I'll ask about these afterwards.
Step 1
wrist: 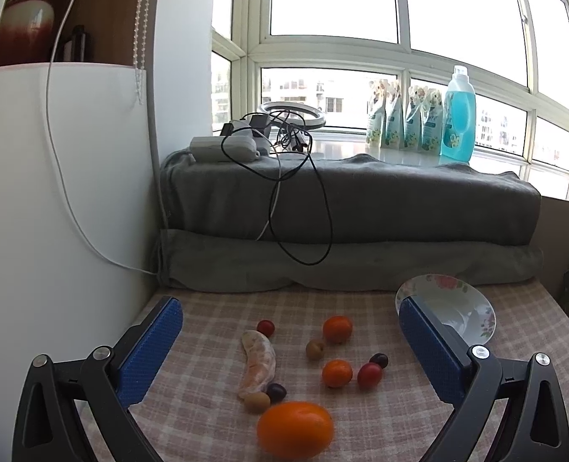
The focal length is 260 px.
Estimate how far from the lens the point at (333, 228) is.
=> About 40.3 centimetres
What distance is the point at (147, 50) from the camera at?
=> About 32.3 centimetres
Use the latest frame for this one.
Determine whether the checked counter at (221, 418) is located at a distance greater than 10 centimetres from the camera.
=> Yep
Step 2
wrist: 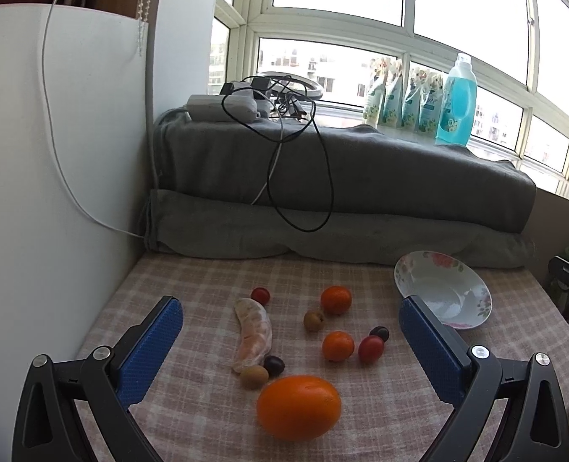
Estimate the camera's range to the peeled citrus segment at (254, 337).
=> About 27.5 centimetres
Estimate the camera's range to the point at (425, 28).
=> About 79.6 centimetres
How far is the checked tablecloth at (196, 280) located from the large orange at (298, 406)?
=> About 25.3 centimetres
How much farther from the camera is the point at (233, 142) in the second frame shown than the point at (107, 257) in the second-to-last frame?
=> 7.6 centimetres
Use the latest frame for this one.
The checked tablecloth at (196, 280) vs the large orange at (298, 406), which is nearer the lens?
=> The large orange
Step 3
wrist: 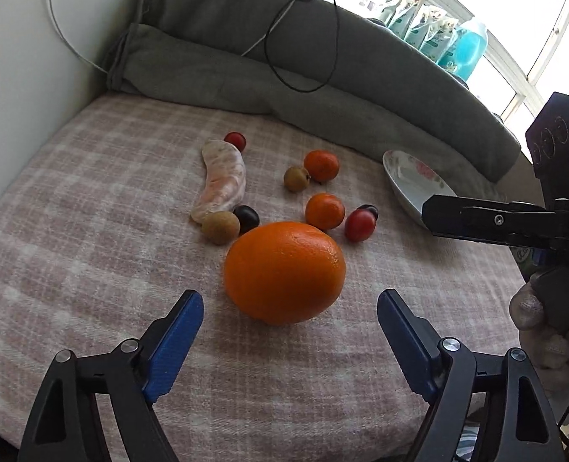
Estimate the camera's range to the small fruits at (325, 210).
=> About 22.7 centimetres
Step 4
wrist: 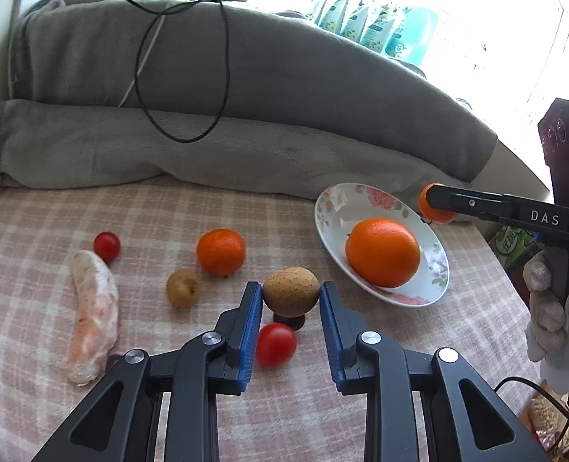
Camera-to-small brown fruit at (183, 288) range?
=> About 17.0 centimetres
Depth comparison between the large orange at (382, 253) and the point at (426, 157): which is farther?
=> The point at (426, 157)
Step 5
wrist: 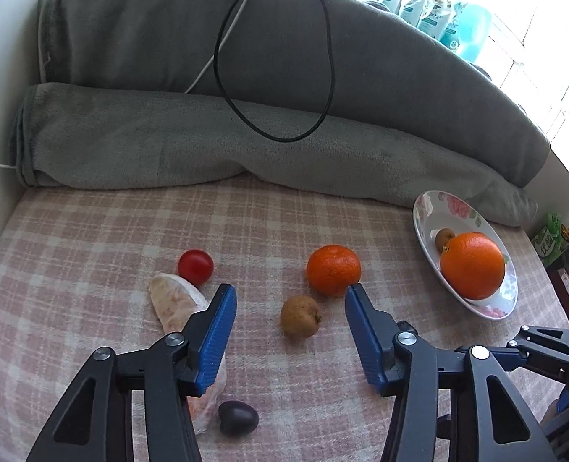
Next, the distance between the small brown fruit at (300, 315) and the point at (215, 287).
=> About 6.6 centimetres
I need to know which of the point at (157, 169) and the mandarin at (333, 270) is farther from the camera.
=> The point at (157, 169)
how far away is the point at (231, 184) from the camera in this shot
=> About 24.6 centimetres
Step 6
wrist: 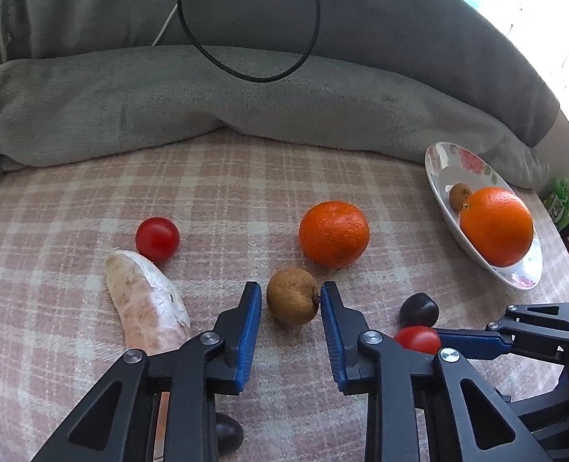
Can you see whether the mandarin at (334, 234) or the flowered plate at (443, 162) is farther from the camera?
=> The flowered plate
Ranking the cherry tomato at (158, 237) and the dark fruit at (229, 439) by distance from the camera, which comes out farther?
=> The cherry tomato
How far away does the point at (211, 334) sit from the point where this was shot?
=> About 8.2 centimetres
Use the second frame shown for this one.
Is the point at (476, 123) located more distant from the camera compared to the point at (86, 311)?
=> Yep
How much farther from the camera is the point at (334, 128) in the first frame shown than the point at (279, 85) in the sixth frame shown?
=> 90.1 centimetres
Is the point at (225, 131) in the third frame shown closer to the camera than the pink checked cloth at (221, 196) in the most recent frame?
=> Nope
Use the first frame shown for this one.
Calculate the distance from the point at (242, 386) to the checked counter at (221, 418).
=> About 4.9 centimetres
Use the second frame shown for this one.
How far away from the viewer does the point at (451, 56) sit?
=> About 81.3 centimetres
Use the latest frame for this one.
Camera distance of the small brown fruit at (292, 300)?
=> About 11.6 centimetres
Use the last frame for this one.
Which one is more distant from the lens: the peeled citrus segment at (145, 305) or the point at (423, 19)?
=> The point at (423, 19)
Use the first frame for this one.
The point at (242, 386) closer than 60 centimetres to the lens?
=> Yep
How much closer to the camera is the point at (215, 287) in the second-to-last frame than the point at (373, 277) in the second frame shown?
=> 22.4 centimetres
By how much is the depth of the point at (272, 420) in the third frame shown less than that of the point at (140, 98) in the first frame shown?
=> 22.5 centimetres
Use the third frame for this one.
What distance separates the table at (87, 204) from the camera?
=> About 16.3 centimetres
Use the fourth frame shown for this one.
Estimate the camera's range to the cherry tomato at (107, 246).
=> About 17.7 centimetres
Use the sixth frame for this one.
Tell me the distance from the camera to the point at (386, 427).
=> About 4.4 centimetres
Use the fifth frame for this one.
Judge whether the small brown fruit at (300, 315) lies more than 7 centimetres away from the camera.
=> Yep
